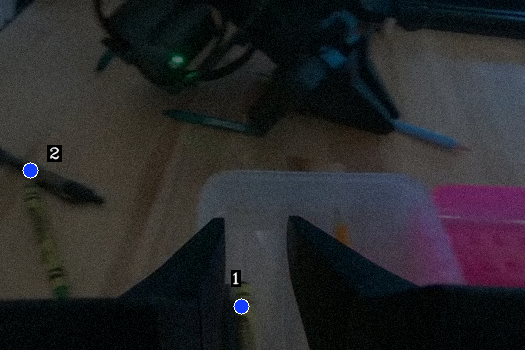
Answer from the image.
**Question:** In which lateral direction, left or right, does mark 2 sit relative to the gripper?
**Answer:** Pretty sure it's left.

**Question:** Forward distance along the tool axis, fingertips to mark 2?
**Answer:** About 11.3 cm along the axis.

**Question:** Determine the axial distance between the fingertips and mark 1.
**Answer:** 4.0 cm forward.

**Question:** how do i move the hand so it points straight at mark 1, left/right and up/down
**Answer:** Move 0.1 cm to the left and 7.1 cm down to align with mark 1.

